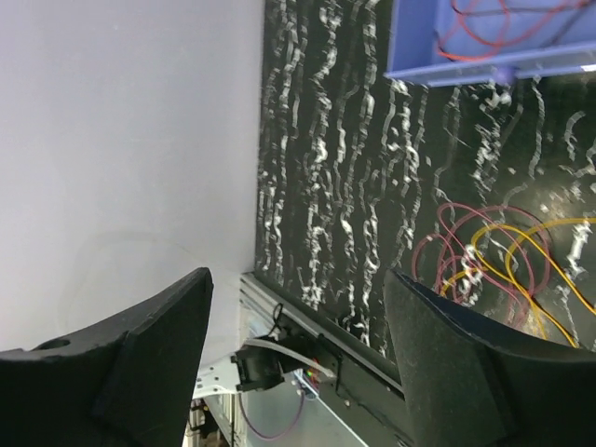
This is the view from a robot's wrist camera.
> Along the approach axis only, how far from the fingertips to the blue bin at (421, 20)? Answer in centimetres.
35.7 cm.
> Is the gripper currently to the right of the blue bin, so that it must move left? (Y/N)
N.
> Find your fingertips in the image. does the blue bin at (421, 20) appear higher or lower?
Higher.
